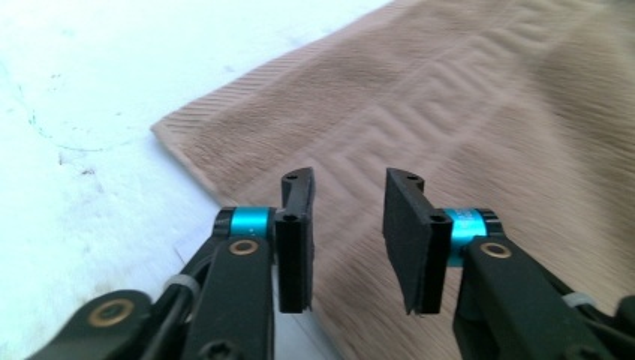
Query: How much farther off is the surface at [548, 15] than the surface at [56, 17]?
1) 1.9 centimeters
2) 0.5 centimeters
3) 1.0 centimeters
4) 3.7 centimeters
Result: 4
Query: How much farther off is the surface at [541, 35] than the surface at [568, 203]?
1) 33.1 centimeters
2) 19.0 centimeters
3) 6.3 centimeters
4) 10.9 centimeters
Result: 3
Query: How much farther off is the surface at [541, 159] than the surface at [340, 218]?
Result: 2.4 centimeters
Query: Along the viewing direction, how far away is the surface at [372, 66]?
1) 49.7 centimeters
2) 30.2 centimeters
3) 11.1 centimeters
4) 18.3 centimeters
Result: 4
